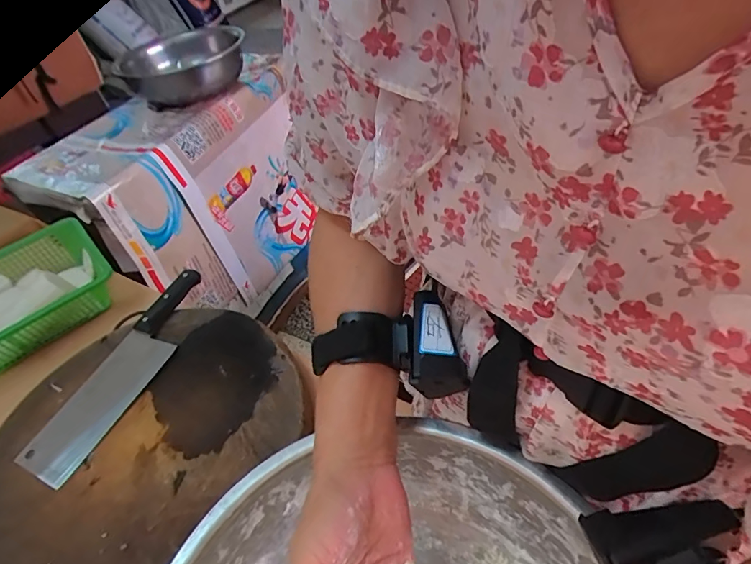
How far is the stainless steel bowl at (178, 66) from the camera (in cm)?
115.6
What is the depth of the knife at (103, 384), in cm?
53.0
